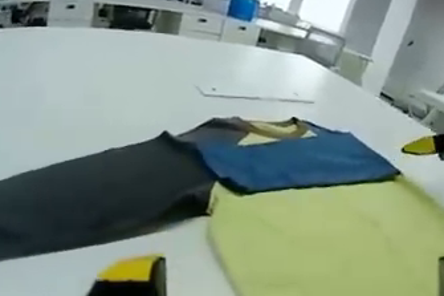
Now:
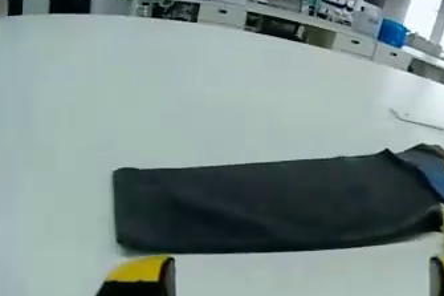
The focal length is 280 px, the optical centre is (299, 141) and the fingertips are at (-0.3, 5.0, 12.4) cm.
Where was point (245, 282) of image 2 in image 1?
[17, 284]
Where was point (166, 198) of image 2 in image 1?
out of view
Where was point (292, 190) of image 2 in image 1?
[55, 193]
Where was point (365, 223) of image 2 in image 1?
[106, 219]
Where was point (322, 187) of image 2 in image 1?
[82, 185]
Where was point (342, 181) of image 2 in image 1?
[103, 175]
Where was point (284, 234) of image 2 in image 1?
[49, 236]
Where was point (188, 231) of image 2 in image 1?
out of view
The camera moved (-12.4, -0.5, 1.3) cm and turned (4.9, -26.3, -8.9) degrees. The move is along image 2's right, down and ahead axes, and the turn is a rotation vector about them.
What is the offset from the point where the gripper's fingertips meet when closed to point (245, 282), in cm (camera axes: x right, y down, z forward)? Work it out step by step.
In image 1: (17, 284)
Lens distortion: too large to triangulate
Estimated depth ~ 16.1 cm
Right of the camera ~ -3.5 cm
Down from the camera ~ 9.0 cm
From the fingertips = (right, down, depth) - fingertips = (-3.5, 9.0, 16.1) - (-0.3, 5.0, 12.4) = (-3.2, 4.0, 3.7) cm
Would closing now pinch that exact spot? no
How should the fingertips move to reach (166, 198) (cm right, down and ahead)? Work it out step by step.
In image 1: out of view, so can't triangulate
Estimated depth ~ 20.2 cm
Right of the camera ~ -10.7 cm
Down from the camera ~ 4.5 cm
From the fingertips = (right, down, depth) - fingertips = (-10.7, 4.5, 20.2) - (-0.3, 5.0, 12.4) = (-10.4, -0.5, 7.8) cm
Would closing now pinch that exact spot? no
